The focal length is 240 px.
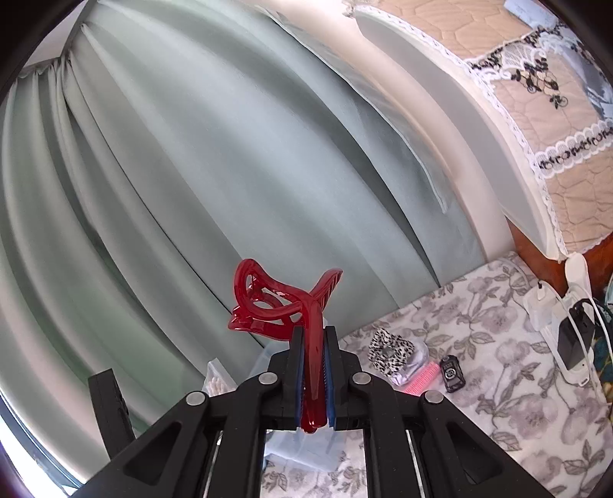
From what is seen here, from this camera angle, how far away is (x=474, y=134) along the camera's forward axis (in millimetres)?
237

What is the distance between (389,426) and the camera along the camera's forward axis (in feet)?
0.170

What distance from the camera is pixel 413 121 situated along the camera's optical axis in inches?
13.19

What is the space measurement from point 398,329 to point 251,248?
0.366 m

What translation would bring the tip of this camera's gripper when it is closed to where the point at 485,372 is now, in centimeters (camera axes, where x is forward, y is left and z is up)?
(11.7, -25.4, -11.3)

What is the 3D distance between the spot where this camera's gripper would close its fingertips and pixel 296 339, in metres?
0.029

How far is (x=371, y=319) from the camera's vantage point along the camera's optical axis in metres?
0.561

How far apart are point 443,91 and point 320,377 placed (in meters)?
0.371

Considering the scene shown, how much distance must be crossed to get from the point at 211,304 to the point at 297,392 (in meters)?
0.510

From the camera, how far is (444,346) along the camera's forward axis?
349 millimetres

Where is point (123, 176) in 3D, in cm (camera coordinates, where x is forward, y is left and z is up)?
(43.8, 49.9, 24.7)

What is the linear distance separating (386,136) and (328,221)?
19.8cm

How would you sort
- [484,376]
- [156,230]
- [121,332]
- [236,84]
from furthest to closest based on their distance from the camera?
[156,230] → [121,332] → [236,84] → [484,376]

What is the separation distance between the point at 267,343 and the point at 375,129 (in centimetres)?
54.1

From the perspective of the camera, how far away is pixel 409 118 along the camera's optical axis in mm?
328

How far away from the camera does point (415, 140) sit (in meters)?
0.297

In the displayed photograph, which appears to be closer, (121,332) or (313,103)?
(313,103)

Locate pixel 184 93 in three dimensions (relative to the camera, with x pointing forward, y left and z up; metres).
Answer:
(0.346, 0.276, 0.382)

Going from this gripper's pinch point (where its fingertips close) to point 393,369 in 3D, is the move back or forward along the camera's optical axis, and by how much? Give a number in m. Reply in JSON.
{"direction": "forward", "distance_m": 0.191}

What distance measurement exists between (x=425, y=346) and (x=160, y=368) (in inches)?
22.16

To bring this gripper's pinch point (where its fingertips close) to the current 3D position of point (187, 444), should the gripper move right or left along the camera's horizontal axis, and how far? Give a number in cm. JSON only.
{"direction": "left", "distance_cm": 3.4}

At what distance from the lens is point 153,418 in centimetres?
35.3

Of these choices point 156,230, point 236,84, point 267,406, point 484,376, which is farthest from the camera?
point 156,230

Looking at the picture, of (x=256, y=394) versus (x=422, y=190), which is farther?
(x=422, y=190)

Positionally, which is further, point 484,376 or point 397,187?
point 397,187

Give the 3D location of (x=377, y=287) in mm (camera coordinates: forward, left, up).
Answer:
(511, -149, -40)

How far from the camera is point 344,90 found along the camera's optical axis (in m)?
0.291
